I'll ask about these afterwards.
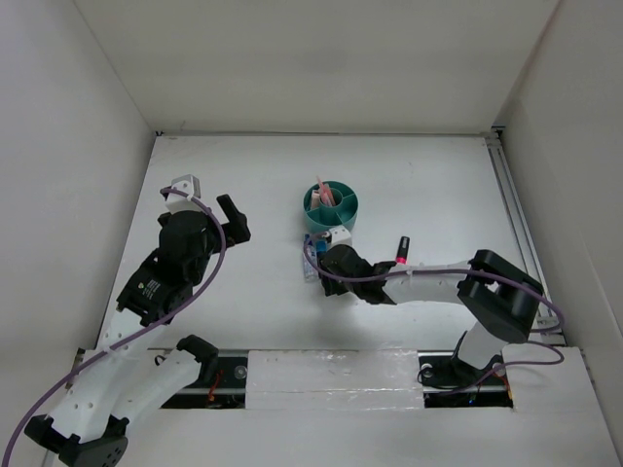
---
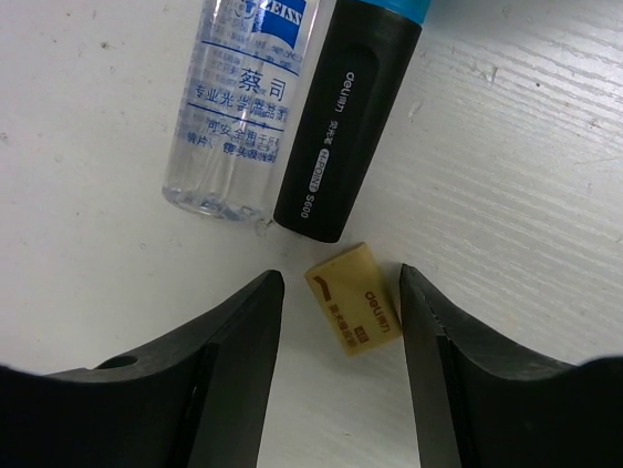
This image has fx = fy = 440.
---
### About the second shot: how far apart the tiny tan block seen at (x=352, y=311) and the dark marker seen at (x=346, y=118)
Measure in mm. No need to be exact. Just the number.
62

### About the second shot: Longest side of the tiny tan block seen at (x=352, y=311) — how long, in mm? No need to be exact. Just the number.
32

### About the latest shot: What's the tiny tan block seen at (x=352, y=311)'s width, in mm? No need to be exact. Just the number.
22

